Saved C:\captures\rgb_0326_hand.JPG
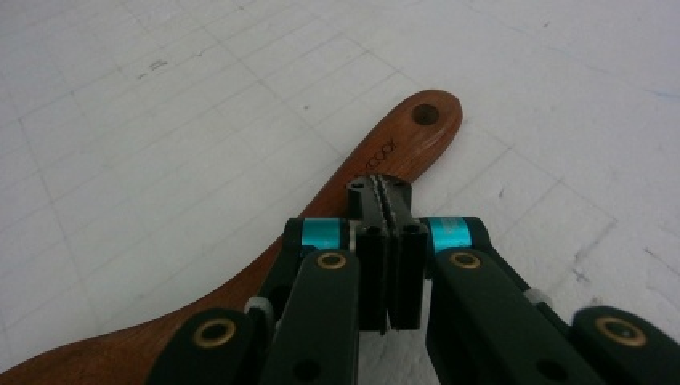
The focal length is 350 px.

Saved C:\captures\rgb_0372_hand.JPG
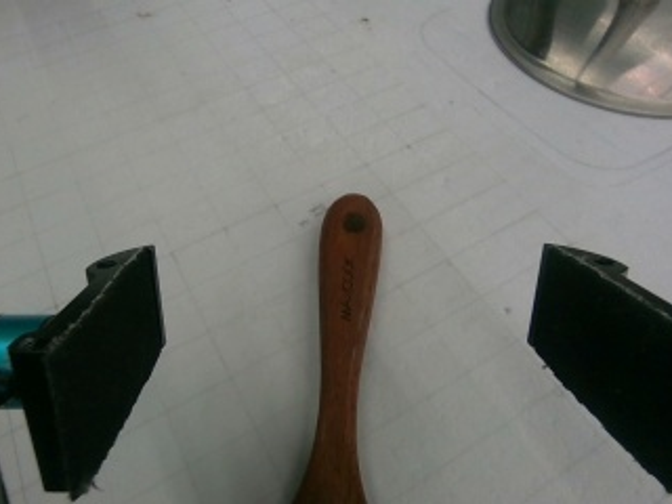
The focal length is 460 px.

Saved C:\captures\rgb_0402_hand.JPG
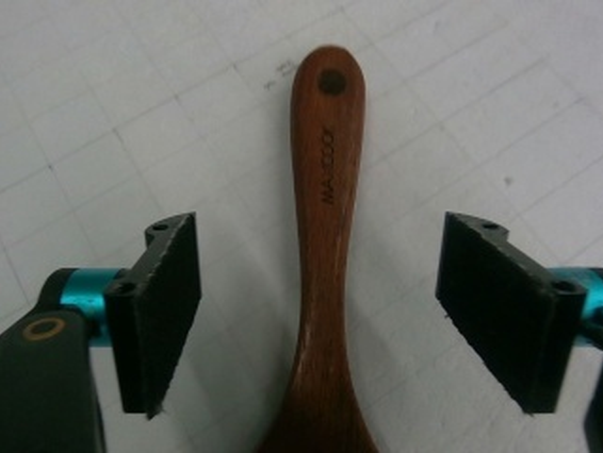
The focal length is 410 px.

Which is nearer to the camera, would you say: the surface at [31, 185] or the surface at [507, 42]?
The surface at [31, 185].
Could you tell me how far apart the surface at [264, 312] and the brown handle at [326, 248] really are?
~27mm.
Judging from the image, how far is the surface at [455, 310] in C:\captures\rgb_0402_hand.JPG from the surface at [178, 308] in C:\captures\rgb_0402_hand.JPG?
~59mm.
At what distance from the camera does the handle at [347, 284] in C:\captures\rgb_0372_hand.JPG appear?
~162mm.
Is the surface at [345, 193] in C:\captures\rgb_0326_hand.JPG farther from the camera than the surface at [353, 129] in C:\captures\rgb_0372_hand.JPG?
No.
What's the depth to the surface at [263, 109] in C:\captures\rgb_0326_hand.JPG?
~148mm.
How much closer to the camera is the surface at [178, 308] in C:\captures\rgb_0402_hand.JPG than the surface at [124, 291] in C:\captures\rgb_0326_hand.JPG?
30mm.
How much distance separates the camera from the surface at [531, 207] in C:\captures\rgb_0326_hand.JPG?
~114mm.
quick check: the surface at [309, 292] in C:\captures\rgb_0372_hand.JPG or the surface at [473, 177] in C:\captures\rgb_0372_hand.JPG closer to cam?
The surface at [309, 292] in C:\captures\rgb_0372_hand.JPG.
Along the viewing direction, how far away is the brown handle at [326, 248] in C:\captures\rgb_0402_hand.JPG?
~117mm.
